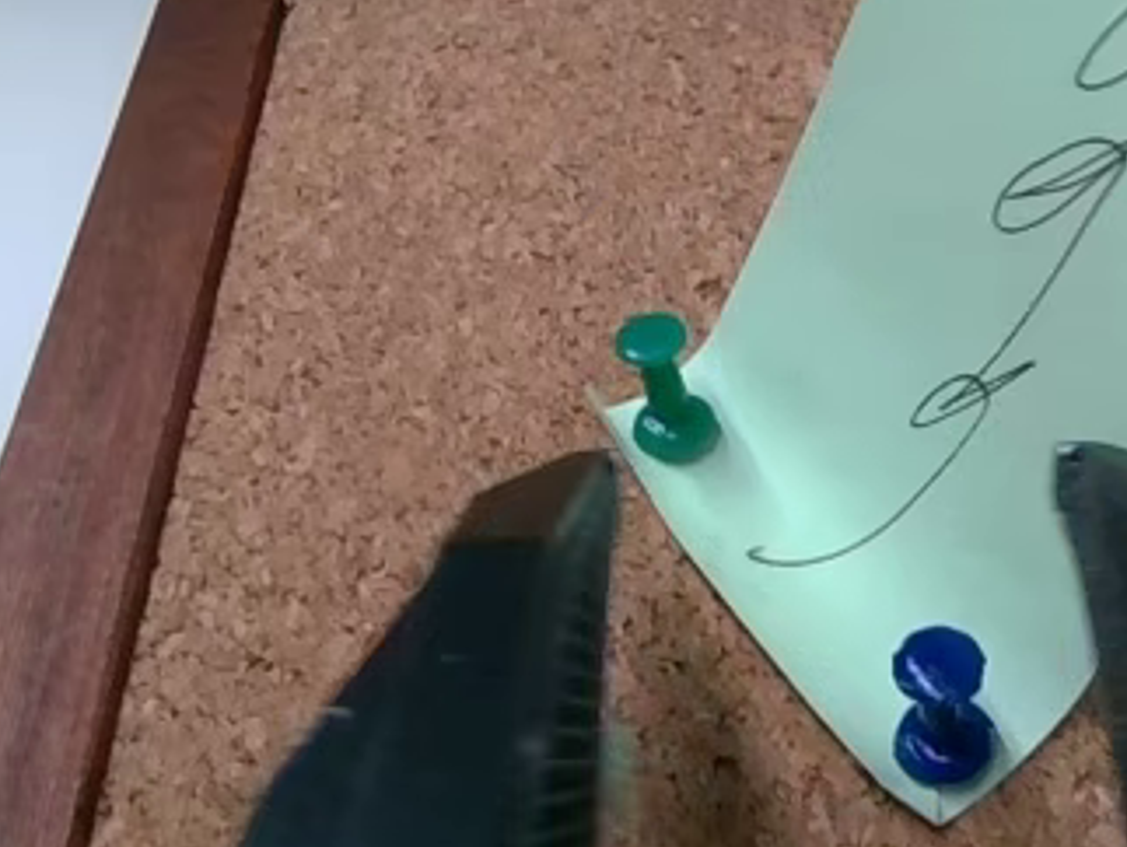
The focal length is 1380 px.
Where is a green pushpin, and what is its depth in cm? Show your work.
Pixel: (663, 393)
Edge pixels: (653, 314), (683, 462)
Size in the image = sqrt((683 - 653)**2 + (462 - 314)**2) = 151 px
Real size ~ 1.5 cm
Distance from the camera = focal length * real size / size in the image = 1380 * 1.5 / 151 = 13.7 cm
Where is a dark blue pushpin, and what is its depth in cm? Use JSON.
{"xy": [936, 698], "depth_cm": 10.0}
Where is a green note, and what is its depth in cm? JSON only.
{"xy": [1090, 281], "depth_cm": 10.9}
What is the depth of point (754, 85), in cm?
16.5
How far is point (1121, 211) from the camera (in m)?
0.11
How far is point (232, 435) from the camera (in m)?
0.14
